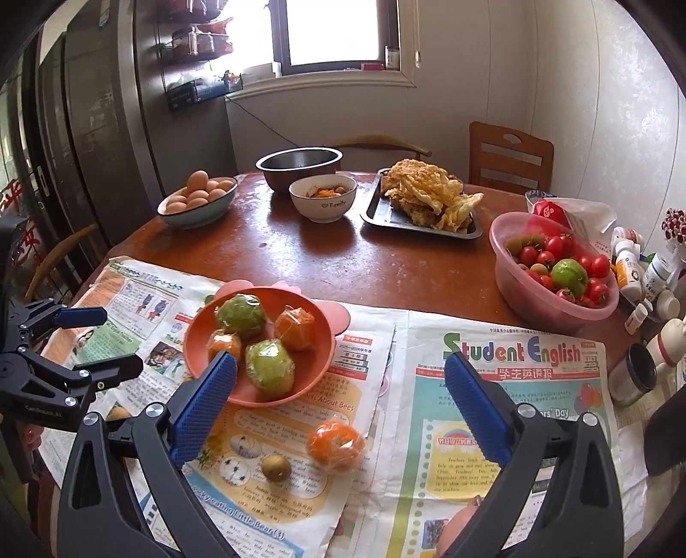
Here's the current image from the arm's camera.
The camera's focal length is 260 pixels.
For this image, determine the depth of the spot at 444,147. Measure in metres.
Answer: It's about 1.053 metres away.
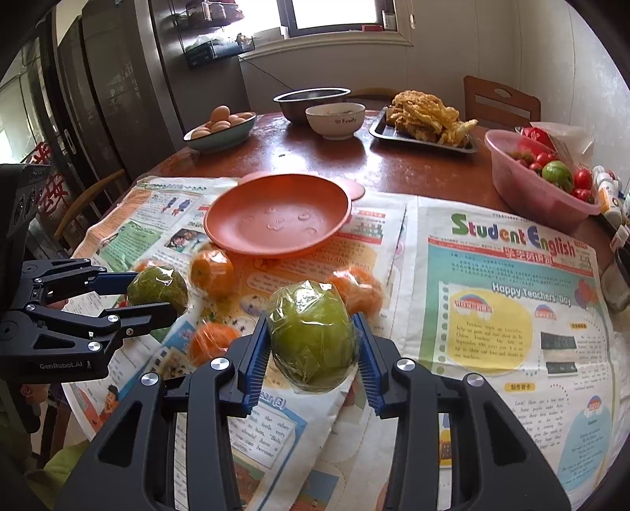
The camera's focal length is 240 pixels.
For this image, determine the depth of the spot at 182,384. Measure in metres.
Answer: It's about 0.068 metres away.
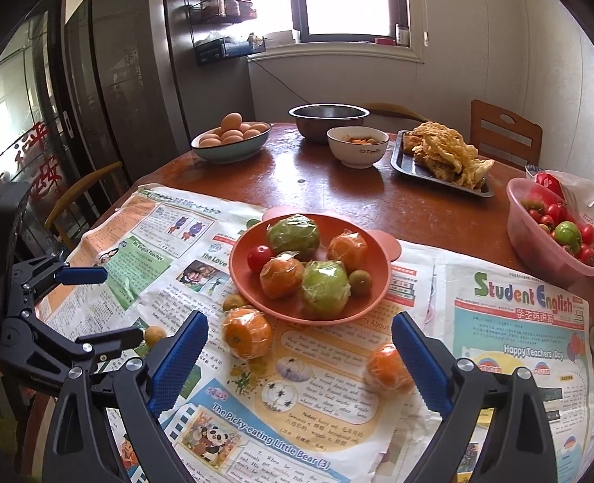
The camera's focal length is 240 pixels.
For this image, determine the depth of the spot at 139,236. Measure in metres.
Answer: It's about 0.316 metres away.
